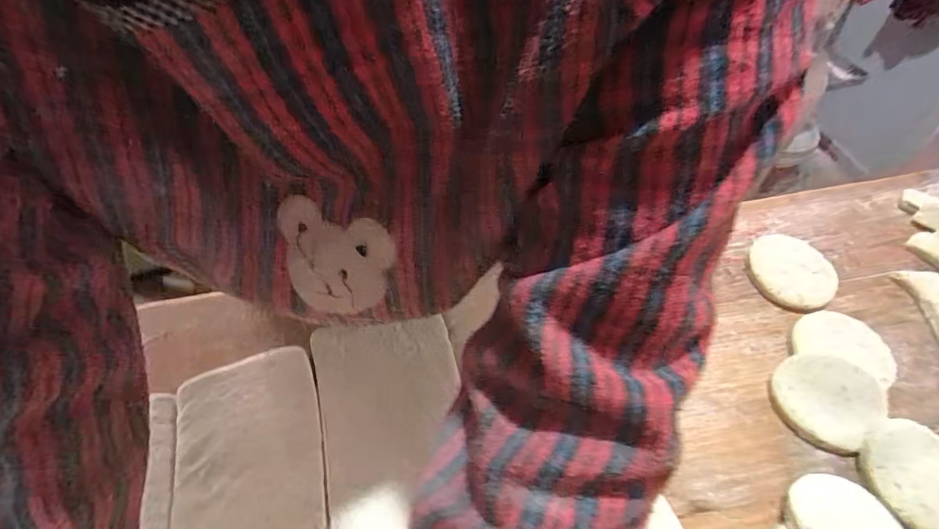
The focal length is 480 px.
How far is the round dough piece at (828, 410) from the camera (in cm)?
37.5
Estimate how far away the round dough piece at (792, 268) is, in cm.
45.8
